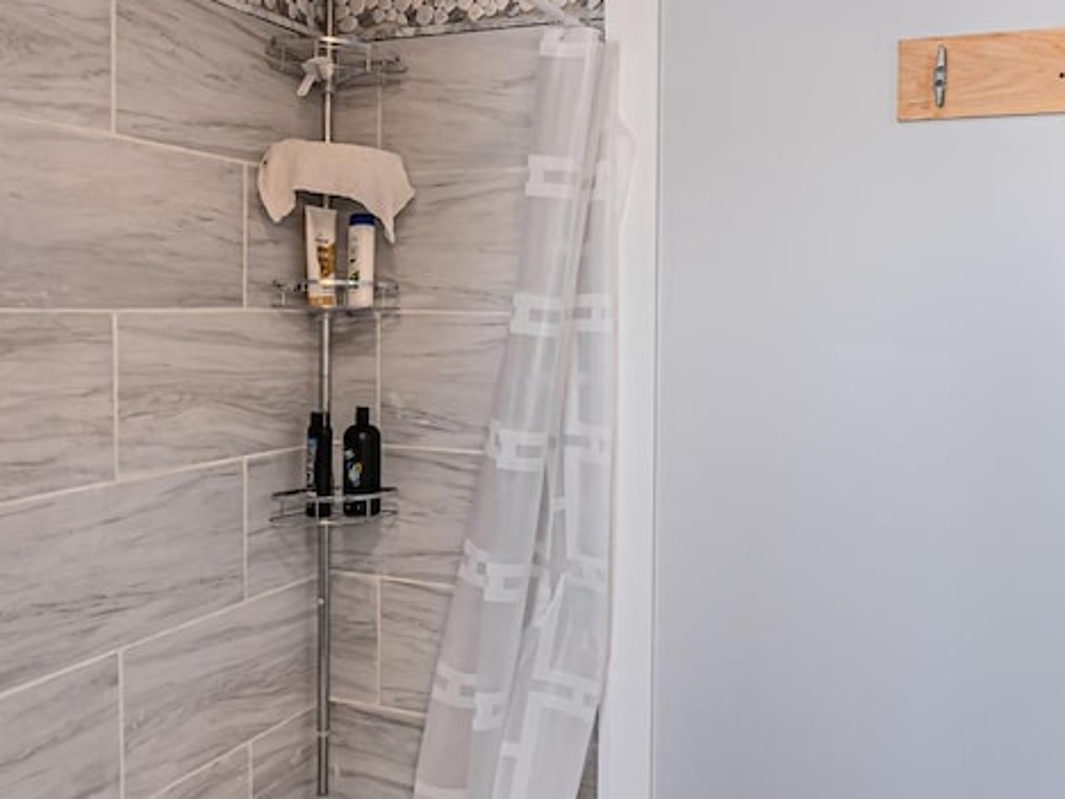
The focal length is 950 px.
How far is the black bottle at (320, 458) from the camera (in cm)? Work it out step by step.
Edge pixels: (320, 411), (319, 519)
Physical span: about 23.4 cm
Span in pixels = sqrt((320 - 319)^2 + (519 - 411)^2) = 108 px
Depth = focal length * physical span / span in pixels = 950 * 23.4 / 108 = 205.8 cm
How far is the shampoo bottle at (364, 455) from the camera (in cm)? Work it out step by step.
Edge pixels: (361, 406), (361, 516)
Physical span: about 24.5 cm
Span in pixels = 516 - 406 = 110 px
Depth = focal length * physical span / span in pixels = 950 * 24.5 / 110 = 211.6 cm
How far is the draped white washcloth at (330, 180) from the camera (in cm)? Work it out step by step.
Edge pixels: (257, 174), (413, 198)
Physical span: about 32.1 cm
Span in pixels = sqrt((413 - 257)^2 + (198 - 174)^2) = 158 px
Depth = focal length * physical span / span in pixels = 950 * 32.1 / 158 = 193.0 cm
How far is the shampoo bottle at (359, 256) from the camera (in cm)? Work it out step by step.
Edge pixels: (361, 213), (360, 311)
Physical span: about 20.8 cm
Span in pixels = sqrt((361 - 360)^2 + (311 - 213)^2) = 98 px
Depth = focal length * physical span / span in pixels = 950 * 20.8 / 98 = 201.6 cm
